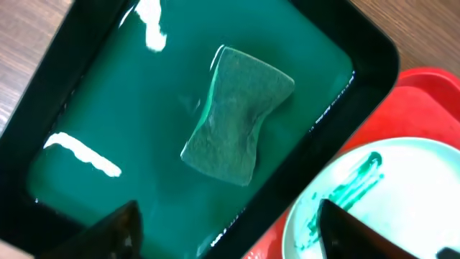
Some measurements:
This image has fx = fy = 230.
> Gripper-to-sponge alignment offset, please. Answer in meters.
Right 0.005 metres / up 0.010 metres.
> Work out where to send the fingers, relative to themselves, to reach the green tray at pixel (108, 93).
A. left 0.096 metres / up 0.018 metres / forward 0.105 metres B. right 0.096 metres / up 0.018 metres / forward 0.105 metres
A. left 0.096 metres / up 0.018 metres / forward 0.105 metres
> How far does the TCP still need to travel forward to reach the level of the sponge?
A. 0.315 metres B. 0.082 metres C. 0.128 metres D. 0.201 metres
B. 0.082 metres
